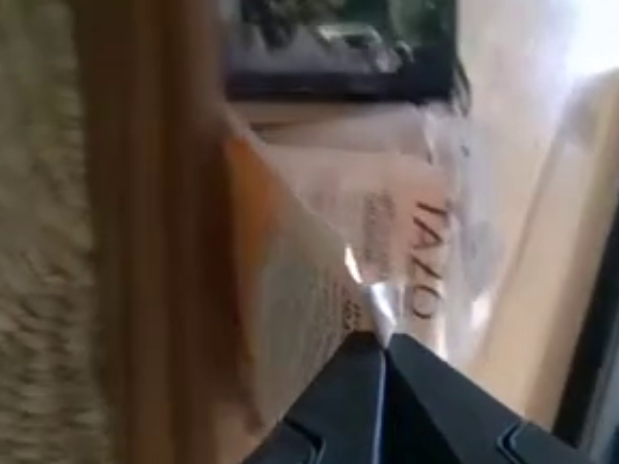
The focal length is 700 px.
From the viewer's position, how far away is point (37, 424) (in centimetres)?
17.4

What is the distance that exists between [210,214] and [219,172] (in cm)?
1.1

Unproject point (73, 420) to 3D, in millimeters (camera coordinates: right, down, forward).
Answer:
(-61, 49, 181)

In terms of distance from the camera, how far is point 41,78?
17.3 cm

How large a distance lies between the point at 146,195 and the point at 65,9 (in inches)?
1.99

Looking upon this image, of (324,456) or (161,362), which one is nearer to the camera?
(324,456)

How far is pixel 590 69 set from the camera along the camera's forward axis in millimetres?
415

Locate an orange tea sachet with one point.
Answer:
(322, 291)

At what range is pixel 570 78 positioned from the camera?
1.298 ft

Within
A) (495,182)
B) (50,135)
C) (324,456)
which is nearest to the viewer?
(324,456)

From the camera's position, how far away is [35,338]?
0.567ft

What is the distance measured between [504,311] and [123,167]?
226mm

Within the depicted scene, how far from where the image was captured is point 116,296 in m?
0.19

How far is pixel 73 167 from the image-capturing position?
179 mm

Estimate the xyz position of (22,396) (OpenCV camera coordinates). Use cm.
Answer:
(-7.0, 4.0, 17.1)

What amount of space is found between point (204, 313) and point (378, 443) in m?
0.12

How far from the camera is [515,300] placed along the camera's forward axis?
35.5 cm

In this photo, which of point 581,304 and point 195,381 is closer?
point 195,381
